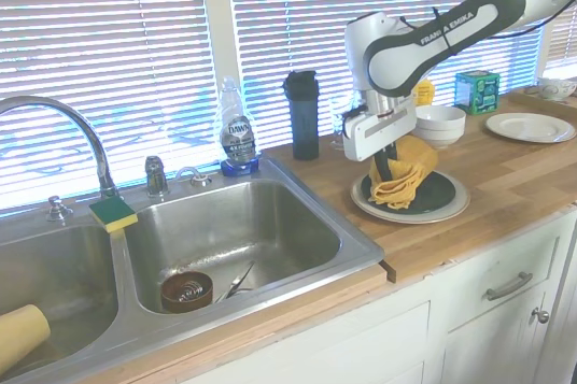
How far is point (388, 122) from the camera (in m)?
0.857
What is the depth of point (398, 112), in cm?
87.7
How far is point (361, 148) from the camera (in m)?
0.808
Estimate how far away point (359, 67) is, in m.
0.784
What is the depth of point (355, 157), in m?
0.806
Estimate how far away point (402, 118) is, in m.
0.884
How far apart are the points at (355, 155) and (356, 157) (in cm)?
0.5
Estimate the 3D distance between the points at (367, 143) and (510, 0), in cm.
34.6
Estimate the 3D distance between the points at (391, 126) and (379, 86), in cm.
18.5
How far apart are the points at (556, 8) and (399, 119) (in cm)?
35.2
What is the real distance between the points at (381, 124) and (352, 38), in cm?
17.6
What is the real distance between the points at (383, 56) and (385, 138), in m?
0.225
